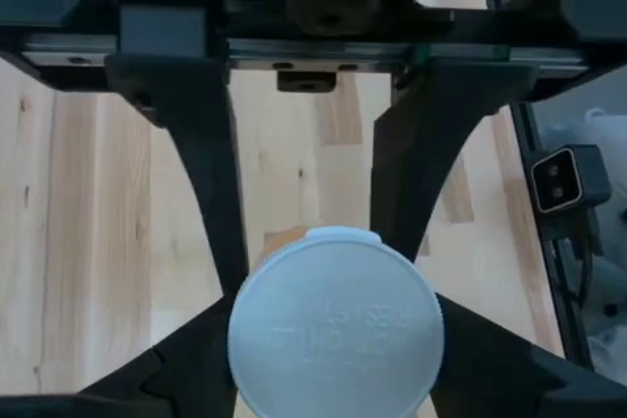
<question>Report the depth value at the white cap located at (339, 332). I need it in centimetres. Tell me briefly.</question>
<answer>Roughly 8.7 centimetres from the viewpoint.</answer>
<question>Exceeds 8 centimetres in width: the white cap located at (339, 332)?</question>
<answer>No.</answer>
